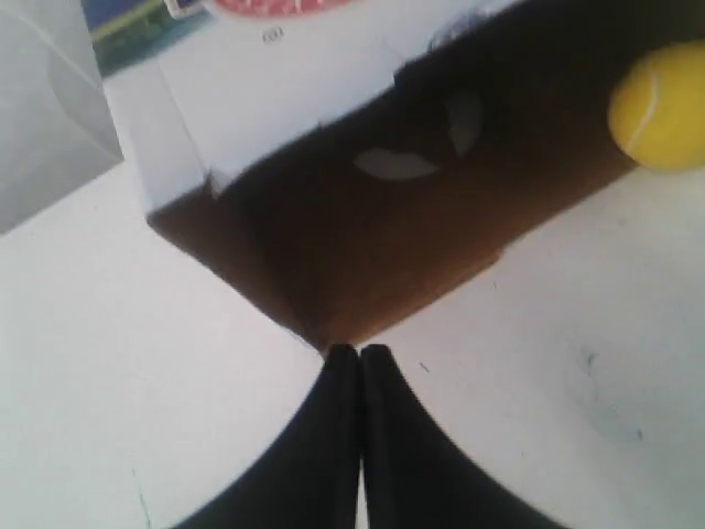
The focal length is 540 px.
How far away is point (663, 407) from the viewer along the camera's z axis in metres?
0.218

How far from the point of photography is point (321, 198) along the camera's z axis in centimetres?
32.8

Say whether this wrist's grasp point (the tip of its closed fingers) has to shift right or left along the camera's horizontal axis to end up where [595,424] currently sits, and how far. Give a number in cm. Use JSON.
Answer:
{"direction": "right", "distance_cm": 9.8}

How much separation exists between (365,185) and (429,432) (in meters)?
0.251

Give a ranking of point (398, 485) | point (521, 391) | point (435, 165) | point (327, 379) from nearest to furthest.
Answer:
1. point (398, 485)
2. point (327, 379)
3. point (521, 391)
4. point (435, 165)

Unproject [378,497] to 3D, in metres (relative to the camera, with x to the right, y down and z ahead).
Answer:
(0.003, 0.031, 0.066)

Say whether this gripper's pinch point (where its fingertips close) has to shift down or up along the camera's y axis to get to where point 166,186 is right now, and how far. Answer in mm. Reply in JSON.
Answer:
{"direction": "up", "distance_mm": 49}

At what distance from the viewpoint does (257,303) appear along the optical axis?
21.4 cm

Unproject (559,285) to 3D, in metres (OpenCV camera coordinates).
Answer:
(0.099, 0.022, 0.260)

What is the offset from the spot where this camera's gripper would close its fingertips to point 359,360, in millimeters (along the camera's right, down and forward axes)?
(0, -8, -14)

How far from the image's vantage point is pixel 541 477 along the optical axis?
0.716 feet

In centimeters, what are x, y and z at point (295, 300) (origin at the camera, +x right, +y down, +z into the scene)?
(-3.0, 3.2, 29.2)

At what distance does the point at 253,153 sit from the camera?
17.4 centimetres

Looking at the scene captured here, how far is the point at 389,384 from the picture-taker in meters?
0.096

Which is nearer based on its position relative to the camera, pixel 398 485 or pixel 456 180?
pixel 398 485

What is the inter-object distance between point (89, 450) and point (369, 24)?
0.843 ft

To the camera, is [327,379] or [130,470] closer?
[327,379]

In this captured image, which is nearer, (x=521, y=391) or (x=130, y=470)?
(x=521, y=391)

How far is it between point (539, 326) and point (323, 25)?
16.2cm

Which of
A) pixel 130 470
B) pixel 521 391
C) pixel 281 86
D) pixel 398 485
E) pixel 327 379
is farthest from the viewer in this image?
pixel 130 470

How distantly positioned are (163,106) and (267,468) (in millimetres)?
166

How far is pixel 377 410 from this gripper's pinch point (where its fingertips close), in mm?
32

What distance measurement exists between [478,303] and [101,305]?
236mm

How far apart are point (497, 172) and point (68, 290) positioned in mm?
286

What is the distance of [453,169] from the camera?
0.312 metres

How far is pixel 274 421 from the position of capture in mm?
267

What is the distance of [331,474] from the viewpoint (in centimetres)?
7.0
